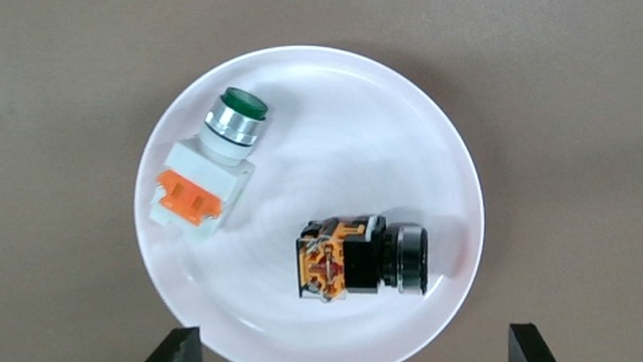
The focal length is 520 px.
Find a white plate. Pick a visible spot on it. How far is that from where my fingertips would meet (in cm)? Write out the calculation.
Where the fingertips would meet: pixel (354, 334), depth ~ 16.4 cm
White plate: pixel (354, 141), depth ~ 28.2 cm
Forward = object depth - fingertip depth = 28.2 - 16.4 = 11.8 cm
Right of the fingertips ~ -0.8 cm
Down from the fingertips ~ -6.1 cm
Distance = sqrt(forward**2 + right**2 + down**2) = sqrt(11.8**2 + (-0.8)**2 + (-6.1)**2) = 13.3 cm
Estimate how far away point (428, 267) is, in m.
0.288
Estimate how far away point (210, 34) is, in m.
0.277
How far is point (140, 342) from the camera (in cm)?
31.4
